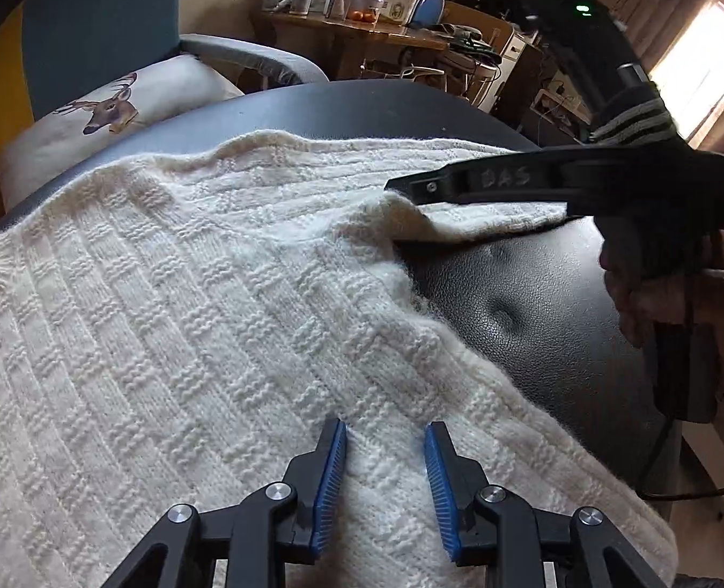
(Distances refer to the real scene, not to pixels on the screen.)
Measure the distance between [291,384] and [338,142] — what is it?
0.198 metres

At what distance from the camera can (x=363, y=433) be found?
0.116 meters

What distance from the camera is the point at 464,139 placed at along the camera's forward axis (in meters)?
0.341

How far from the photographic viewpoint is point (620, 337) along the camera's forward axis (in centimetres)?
20.0

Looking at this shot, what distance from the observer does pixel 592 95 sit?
8.9cm

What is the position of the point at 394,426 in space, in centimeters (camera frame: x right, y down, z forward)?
(1.3, 5.1, 12.0)

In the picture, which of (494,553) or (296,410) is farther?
(296,410)

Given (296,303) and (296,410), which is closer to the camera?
(296,410)

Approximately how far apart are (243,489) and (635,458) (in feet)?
0.731

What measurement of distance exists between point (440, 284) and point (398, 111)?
267 mm

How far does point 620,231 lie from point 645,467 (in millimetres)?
161

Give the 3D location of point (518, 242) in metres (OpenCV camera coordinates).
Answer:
(0.118, -0.043, 0.229)

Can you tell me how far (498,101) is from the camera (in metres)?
1.863

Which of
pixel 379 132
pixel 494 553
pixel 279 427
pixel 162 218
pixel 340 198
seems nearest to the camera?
pixel 494 553

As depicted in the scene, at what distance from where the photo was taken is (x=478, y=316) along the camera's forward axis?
0.171 meters

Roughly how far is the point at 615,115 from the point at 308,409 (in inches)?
6.49

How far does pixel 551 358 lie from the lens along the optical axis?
0.167 m

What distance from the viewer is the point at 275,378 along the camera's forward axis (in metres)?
0.123

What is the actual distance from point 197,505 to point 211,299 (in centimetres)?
8.7

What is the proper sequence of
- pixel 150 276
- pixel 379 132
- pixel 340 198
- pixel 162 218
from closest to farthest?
pixel 150 276 → pixel 162 218 → pixel 340 198 → pixel 379 132

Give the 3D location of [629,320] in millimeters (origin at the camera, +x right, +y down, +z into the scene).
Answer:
(131, 7, 123)

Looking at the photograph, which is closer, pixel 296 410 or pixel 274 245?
pixel 296 410

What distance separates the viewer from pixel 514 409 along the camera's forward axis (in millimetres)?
133
